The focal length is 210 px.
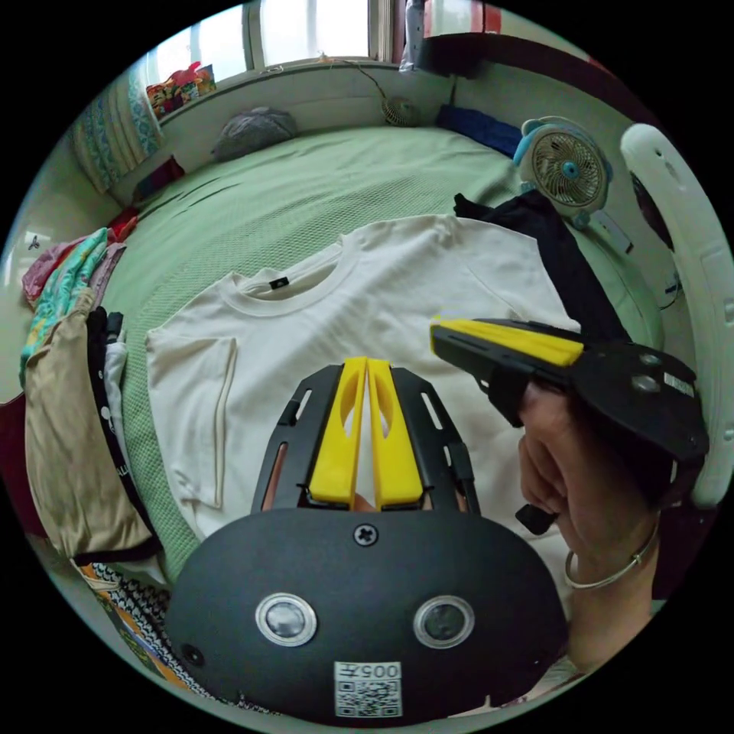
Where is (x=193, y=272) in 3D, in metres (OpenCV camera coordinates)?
(-0.307, -0.171, 0.269)

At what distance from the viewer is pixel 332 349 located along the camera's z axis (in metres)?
0.23

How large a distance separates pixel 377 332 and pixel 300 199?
35.2 centimetres

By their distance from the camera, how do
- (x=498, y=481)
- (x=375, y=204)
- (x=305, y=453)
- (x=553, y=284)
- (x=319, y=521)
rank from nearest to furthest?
(x=319, y=521) → (x=305, y=453) → (x=498, y=481) → (x=553, y=284) → (x=375, y=204)

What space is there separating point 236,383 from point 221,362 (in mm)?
37

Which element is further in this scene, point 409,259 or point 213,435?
point 409,259

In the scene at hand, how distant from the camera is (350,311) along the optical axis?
0.764 feet

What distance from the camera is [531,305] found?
0.22m

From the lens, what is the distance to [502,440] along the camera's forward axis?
0.19 m

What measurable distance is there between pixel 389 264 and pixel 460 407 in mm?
189

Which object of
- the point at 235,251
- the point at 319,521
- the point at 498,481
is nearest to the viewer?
the point at 319,521

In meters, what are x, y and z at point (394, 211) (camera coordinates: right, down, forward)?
(0.041, -0.289, 0.322)

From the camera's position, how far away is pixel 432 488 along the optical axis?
6.4 cm

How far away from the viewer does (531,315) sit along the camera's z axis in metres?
0.22

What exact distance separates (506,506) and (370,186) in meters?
0.57

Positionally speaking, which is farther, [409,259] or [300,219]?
[300,219]

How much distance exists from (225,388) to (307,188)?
0.45m

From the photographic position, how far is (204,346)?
0.22 m

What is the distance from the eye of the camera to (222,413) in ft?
0.66

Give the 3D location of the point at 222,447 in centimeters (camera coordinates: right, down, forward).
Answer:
(-16.3, 8.2, 19.3)

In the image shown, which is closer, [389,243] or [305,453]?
[305,453]

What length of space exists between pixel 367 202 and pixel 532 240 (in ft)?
0.97

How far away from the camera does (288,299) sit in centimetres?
24.3
